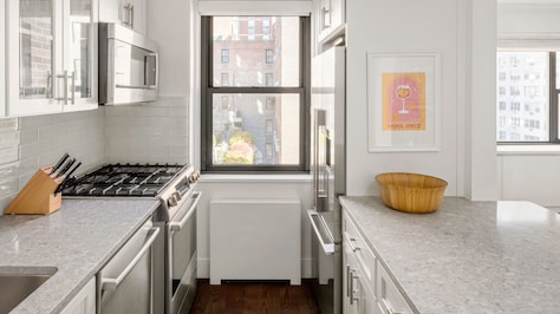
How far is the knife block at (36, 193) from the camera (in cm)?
177.3
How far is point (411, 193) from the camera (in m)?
1.878
